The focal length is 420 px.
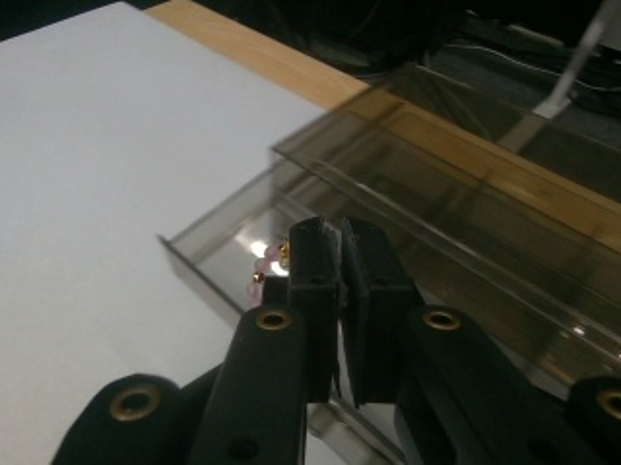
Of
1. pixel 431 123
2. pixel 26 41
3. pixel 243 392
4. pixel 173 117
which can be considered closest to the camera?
pixel 243 392

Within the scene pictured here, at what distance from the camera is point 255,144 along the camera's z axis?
0.38 meters

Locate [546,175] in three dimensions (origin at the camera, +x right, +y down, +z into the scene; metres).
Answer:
(0.140, -0.034, 0.256)

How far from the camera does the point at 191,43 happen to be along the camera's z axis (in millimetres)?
493

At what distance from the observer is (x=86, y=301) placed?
0.27 metres

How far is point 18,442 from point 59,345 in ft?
0.18

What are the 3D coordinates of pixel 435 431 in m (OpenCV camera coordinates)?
(0.020, 0.031, 0.067)

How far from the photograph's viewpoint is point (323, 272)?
8.2 cm

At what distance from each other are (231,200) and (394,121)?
0.14 m

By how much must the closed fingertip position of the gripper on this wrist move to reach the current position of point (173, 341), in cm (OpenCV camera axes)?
(-8.8, 6.1, 14.3)

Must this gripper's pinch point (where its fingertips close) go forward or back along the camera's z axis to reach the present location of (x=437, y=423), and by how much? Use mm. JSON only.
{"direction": "back", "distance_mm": 46}

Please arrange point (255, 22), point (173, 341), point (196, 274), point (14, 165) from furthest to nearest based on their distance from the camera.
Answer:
point (255, 22) > point (14, 165) > point (173, 341) > point (196, 274)

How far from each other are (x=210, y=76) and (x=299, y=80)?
0.328 feet

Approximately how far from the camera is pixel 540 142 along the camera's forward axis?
0.25 m

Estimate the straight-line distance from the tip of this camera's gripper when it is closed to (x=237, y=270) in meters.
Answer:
0.19

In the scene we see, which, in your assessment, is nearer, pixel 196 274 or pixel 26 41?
pixel 196 274

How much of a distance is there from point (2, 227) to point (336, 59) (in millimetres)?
1402

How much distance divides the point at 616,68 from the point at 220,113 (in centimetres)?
174.5

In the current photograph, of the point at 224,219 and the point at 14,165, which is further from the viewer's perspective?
the point at 14,165

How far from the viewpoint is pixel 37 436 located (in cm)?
21.7

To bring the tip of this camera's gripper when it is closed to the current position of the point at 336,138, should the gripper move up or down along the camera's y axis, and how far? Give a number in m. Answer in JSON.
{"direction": "up", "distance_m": 0.061}

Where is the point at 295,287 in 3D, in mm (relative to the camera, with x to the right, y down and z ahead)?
(-3, 10, 78)

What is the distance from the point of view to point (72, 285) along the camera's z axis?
277 mm

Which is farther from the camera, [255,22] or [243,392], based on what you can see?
[255,22]

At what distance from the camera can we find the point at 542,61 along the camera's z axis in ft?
5.38

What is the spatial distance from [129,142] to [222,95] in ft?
0.35

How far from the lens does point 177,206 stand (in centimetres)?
32.7
